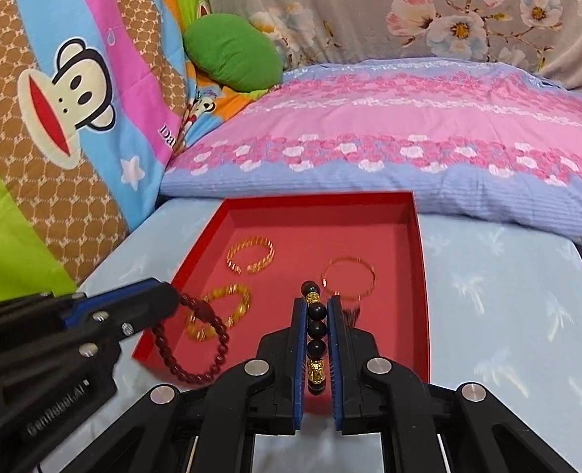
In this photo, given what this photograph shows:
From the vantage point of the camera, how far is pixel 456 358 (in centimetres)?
21.3

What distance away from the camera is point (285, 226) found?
399mm

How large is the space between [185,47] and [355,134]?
60.6 cm

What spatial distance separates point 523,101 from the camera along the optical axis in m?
0.563

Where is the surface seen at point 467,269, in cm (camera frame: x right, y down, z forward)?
(18.2, 3.5, 27.9)

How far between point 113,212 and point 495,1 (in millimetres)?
1186

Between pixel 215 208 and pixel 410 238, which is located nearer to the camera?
pixel 410 238

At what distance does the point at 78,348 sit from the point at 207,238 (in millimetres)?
282

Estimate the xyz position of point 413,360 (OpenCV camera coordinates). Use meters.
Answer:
(0.099, 0.103, 0.222)

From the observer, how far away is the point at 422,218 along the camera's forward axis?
14.09 inches

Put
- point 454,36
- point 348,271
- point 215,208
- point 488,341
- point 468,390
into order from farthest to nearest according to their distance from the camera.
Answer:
point 454,36, point 215,208, point 348,271, point 488,341, point 468,390

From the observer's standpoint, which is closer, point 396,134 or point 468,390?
point 468,390

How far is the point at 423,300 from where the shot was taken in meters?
0.219

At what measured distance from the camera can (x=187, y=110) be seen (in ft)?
2.188

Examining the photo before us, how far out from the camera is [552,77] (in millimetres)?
653

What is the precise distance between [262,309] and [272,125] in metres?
0.437

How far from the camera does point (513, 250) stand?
279 millimetres

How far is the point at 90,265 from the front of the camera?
15.91 inches

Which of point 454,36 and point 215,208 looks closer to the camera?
point 215,208

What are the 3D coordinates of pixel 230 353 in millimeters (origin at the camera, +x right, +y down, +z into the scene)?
(-59, 110, 271)

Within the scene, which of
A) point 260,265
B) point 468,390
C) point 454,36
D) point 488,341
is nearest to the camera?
point 468,390

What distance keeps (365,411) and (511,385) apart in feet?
0.679

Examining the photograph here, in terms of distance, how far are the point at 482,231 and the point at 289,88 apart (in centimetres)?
74.7
